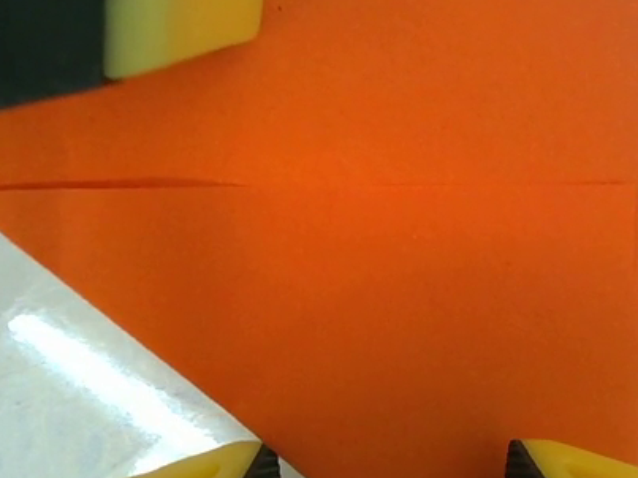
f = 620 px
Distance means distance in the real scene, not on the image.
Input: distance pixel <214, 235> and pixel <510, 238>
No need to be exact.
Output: Best guess: 2 in.
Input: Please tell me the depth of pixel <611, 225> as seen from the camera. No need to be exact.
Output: 4 in from the camera.
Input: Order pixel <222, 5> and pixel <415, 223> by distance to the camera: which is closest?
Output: Going with pixel <222, 5>.
